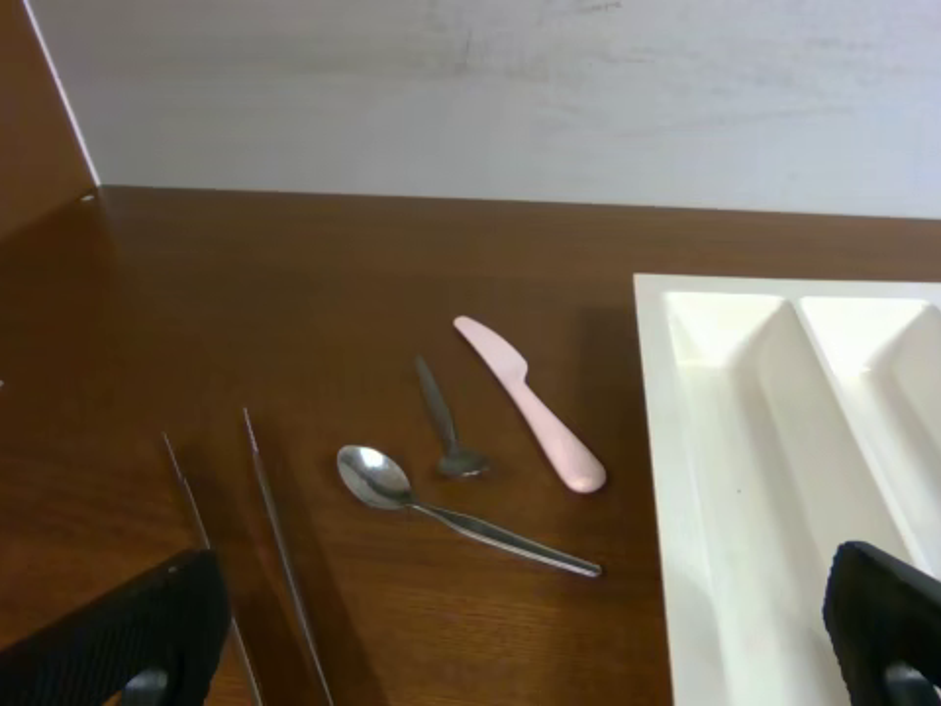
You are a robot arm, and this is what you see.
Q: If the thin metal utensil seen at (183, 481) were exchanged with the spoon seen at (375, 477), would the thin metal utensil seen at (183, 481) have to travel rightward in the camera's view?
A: Yes
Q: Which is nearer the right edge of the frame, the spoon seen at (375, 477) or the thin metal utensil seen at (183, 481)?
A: The spoon
